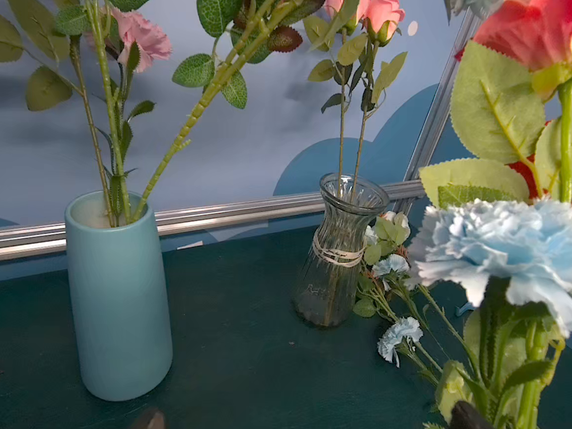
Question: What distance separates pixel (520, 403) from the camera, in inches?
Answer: 5.9 in

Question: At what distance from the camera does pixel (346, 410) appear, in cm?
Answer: 40.5 cm

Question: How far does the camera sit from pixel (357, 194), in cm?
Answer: 44.6 cm

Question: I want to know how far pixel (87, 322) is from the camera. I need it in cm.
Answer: 32.1 cm

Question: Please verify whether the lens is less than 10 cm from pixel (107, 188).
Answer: no

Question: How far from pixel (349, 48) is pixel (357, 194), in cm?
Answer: 18.5 cm

